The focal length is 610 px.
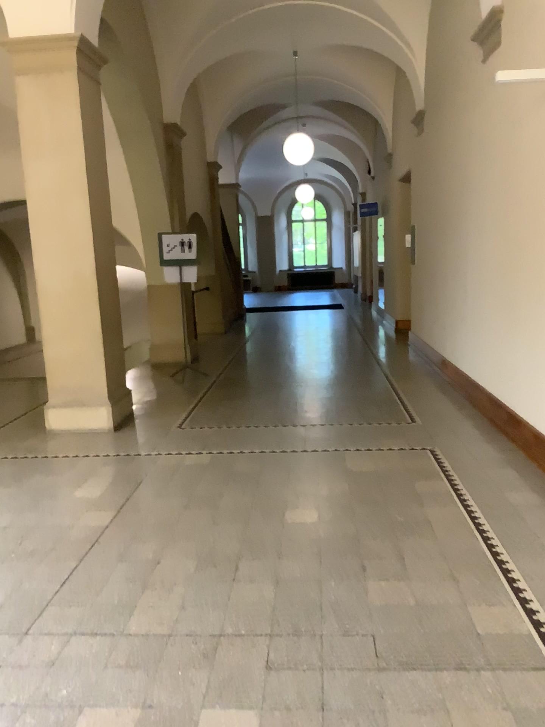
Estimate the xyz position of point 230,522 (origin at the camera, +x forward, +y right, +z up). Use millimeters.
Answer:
(3400, -231, -934)

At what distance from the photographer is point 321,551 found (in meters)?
3.03

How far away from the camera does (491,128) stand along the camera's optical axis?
16.1ft

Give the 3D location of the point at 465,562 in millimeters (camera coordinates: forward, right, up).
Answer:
(2875, 918, -977)

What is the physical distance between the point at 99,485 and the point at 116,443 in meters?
0.98

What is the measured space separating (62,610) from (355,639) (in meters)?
1.24

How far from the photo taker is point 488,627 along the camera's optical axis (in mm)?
2373

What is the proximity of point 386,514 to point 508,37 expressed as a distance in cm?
349

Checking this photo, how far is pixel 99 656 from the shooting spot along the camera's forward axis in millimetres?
2289

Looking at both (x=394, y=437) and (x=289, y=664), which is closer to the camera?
(x=289, y=664)

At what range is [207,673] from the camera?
2170 millimetres

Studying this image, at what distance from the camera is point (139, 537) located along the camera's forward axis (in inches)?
129

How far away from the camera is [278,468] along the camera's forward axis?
13.9 feet

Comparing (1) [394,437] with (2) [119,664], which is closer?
(2) [119,664]

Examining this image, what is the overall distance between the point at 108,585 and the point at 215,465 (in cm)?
164

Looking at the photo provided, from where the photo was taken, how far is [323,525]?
3.31 metres

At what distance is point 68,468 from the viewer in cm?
440

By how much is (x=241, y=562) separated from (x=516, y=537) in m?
1.38

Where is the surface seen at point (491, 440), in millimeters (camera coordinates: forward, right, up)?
(4535, 1639, -631)

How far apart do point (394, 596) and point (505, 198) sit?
3.28 metres
